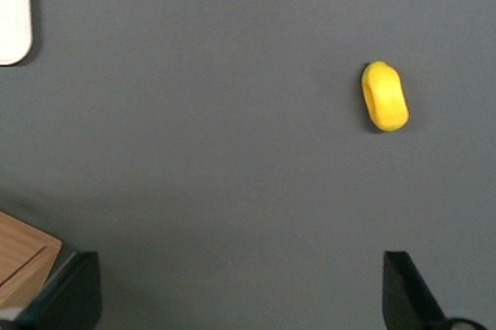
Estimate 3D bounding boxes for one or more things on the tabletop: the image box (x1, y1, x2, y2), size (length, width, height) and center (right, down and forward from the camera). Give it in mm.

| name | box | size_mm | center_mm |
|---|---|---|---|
| yellow computer mouse | [361, 61, 409, 131] | [79, 43, 57] | [158, -82, 560] |

